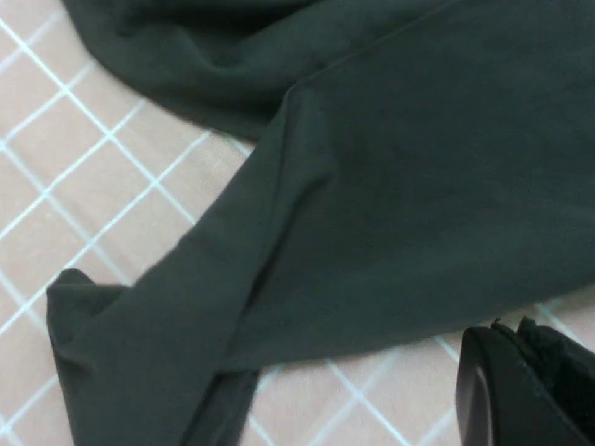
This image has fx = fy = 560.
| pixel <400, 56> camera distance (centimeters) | 30.3 |
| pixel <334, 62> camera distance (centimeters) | 30.8 |
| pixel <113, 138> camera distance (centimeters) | 32.2 |
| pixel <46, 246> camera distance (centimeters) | 31.1 |
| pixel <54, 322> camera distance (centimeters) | 28.7 |
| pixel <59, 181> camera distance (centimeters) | 31.8 |
